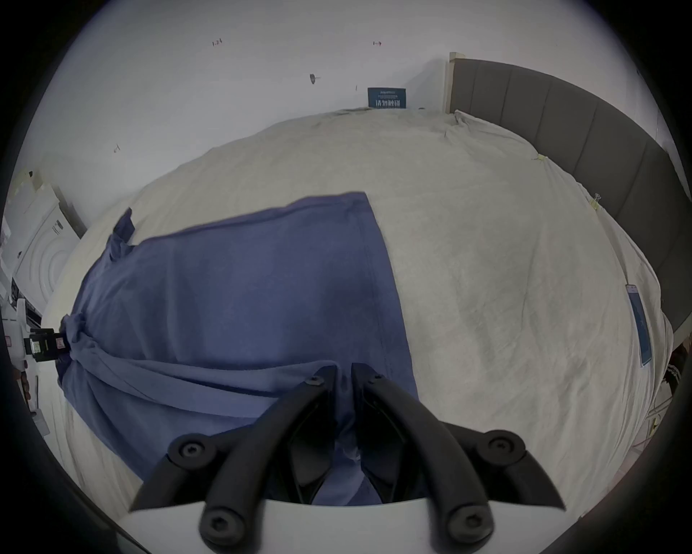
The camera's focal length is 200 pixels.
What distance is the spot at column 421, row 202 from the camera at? Approx. 223mm
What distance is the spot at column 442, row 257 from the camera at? Approx. 176mm
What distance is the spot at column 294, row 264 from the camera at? Approx. 180mm
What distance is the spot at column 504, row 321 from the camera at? Approx. 136mm
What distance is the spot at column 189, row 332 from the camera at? Approx. 145mm
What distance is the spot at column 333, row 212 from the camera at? Approx. 215mm
